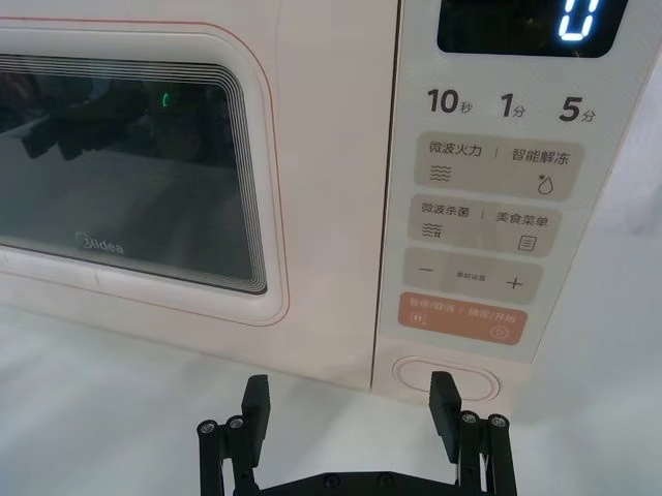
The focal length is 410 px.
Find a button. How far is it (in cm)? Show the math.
Position in the image: (486, 278)
Opposite edges: (404, 266), (538, 286)
Apparent size = √((538 - 404)² + (286 - 266)²) = 135 px
Physical size ≈ 5.8 cm
Distance = focal length × physical size / apparent size = 410 × 5.8 / 135 = 17.6 cm
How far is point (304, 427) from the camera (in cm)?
24.6
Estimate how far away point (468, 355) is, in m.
0.207
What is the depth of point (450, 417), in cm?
15.1
